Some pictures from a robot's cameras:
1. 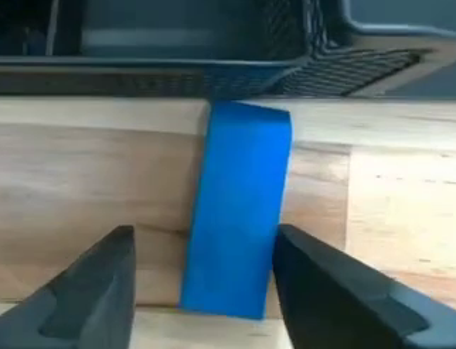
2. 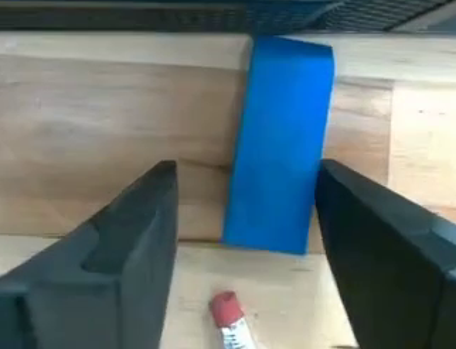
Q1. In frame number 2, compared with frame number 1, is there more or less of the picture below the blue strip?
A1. More

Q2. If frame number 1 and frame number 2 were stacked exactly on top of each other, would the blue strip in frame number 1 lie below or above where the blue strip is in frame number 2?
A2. Below

